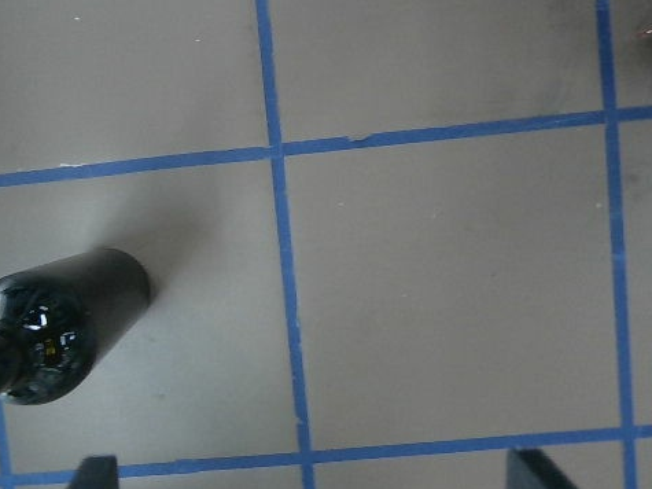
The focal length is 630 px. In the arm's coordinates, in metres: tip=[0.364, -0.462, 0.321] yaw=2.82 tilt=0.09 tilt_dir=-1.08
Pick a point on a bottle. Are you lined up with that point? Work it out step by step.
Bottle: at (43, 323)
Going straight down, the gripper lands at: (307, 294)
Error right in the image ≈ -0.135 m
Error up in the image ≈ 0.009 m (measured in the arm's xy plane; from this camera angle, the point appears below the landing spot)
Image right, in the arm's axes = (cos(yaw), sin(yaw)) = (cos(2.82), sin(2.82)) = (-0.949, 0.316)
Image up, in the arm's axes = (-sin(yaw), cos(yaw)) = (-0.316, -0.949)
Move = error right × image right + error up × image up = -0.135 × (-0.949, 0.316) + 0.009 × (-0.316, -0.949) = (0.125, -0.051) m
Target = tip + move = (0.364, -0.462) + (0.125, -0.051) = (0.489, -0.513) m
Distance to move = √(0.125² + (-0.051)²) = 0.135 m
Lined up (within 0.02 m)? 0.135 ≥ 0.02, so no
